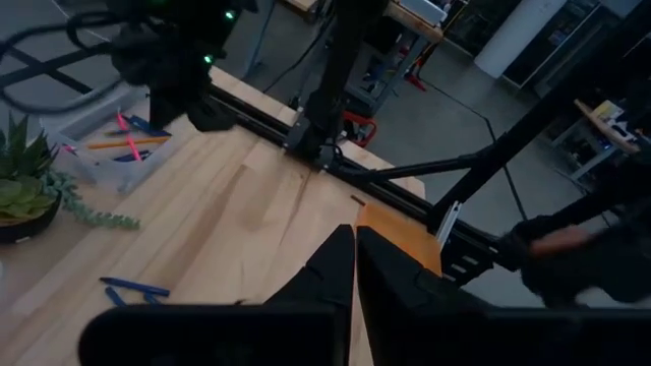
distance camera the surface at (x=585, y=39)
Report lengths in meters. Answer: The z-distance from the camera to the surface at (x=585, y=39) is 5.373 m.
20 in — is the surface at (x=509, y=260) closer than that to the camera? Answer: no
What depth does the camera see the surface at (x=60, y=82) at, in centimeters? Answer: Looking through the camera, the surface at (x=60, y=82) is about 177.5 cm away.
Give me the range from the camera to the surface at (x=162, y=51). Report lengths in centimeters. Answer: In this image, the depth of the surface at (x=162, y=51) is roughly 33.5 cm.
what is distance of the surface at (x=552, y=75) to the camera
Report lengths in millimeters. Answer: The surface at (x=552, y=75) appears at a camera distance of 5826 mm.
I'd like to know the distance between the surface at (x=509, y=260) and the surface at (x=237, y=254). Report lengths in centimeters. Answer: The direct distance between the surface at (x=509, y=260) and the surface at (x=237, y=254) works out to 72.0 cm.
